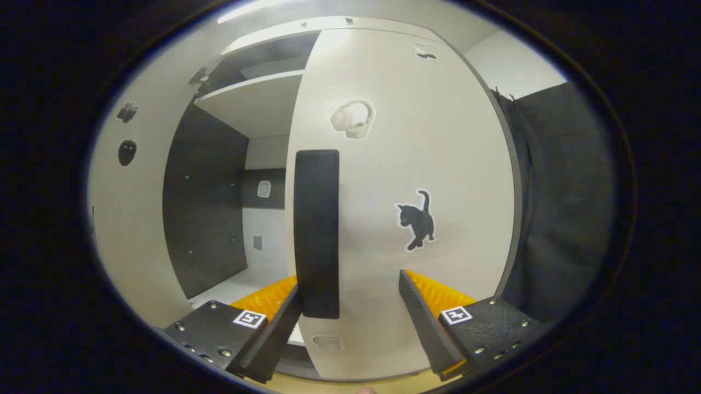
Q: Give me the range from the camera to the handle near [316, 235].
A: 110 millimetres
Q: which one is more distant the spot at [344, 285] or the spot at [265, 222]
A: the spot at [265, 222]
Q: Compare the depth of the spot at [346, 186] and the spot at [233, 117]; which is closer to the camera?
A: the spot at [346, 186]
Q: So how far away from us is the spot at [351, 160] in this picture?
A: 143 millimetres
